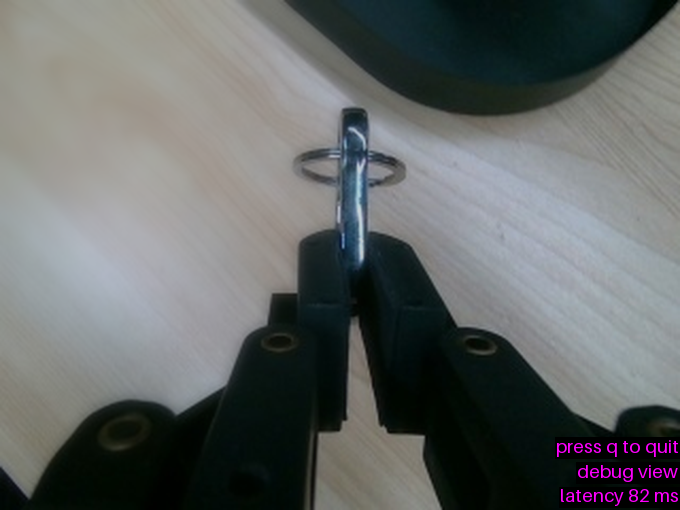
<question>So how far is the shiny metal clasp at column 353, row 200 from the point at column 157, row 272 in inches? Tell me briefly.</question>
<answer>About 5.0 in.</answer>
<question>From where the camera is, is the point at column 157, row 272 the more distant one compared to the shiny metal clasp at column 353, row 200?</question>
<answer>Yes.</answer>
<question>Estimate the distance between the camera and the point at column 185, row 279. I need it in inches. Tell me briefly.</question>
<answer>Approximately 7.6 in.</answer>
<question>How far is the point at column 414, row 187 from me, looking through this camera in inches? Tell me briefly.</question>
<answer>Depth: 7.8 in.</answer>
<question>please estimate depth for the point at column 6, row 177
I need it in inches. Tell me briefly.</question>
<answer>Somewhere near 7.8 in.</answer>
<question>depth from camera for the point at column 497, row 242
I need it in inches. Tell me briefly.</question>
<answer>7.7 in from the camera.</answer>
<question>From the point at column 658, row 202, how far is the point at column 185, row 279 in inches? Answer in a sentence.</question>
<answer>They're about 7.8 in apart.</answer>
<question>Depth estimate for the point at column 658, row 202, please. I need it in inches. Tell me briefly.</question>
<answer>Close to 7.8 in.</answer>
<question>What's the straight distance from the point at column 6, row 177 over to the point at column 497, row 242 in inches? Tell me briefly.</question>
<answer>Estimated: 8.5 in.</answer>
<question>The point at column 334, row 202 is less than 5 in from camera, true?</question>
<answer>No.</answer>
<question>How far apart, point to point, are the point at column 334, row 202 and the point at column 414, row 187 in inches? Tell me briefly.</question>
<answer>1.4 in</answer>
